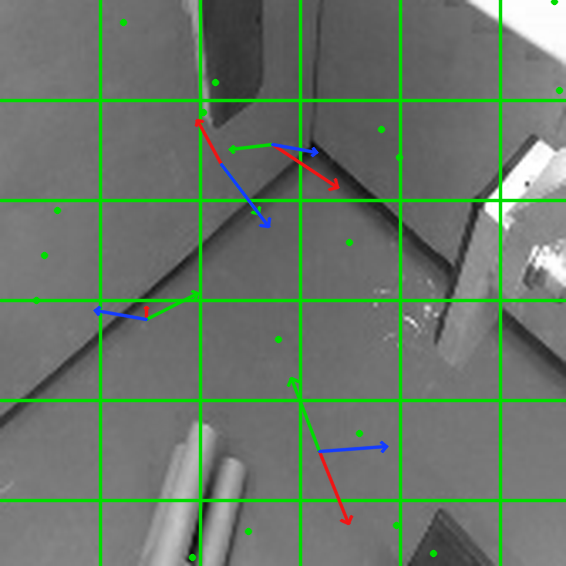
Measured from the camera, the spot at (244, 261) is 36.8 cm away.
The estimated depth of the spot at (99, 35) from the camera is 33.1 cm.
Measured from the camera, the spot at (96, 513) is 28.8 cm away.
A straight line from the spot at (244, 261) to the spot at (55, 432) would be 14.4 cm long.
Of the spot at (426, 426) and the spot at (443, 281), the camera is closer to the spot at (426, 426).
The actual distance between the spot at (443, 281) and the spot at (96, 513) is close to 24.1 cm.
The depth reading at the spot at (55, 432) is 31.2 cm.
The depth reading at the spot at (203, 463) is 26.2 cm.
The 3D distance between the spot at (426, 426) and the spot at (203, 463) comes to 13.1 cm.
